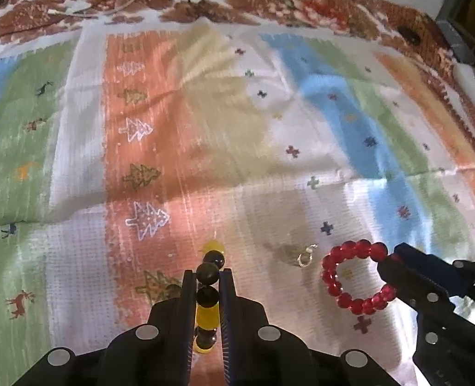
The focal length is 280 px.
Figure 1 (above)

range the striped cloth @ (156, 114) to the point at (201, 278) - 0.29m
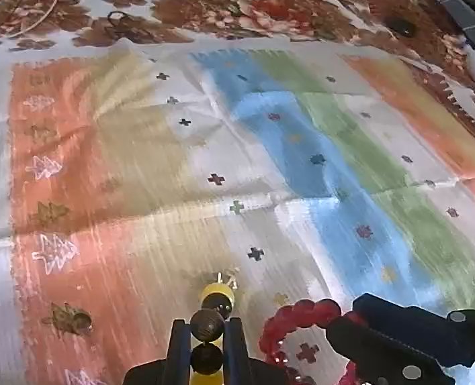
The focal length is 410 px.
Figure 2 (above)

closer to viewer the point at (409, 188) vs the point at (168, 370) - the point at (168, 370)
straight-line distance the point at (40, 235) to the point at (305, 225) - 0.28m
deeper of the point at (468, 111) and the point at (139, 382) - the point at (468, 111)
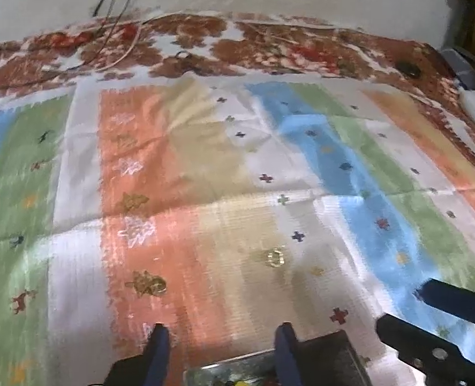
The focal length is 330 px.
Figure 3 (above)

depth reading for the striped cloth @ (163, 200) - 0.42m
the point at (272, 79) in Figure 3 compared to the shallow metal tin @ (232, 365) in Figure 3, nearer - the shallow metal tin @ (232, 365) in Figure 3
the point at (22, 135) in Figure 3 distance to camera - 0.50m
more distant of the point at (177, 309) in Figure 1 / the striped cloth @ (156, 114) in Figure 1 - the striped cloth @ (156, 114) in Figure 1
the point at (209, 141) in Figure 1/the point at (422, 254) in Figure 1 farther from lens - the point at (209, 141) in Figure 1
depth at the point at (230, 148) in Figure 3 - 0.52m
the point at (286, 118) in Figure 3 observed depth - 0.62m
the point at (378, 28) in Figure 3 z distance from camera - 1.09m
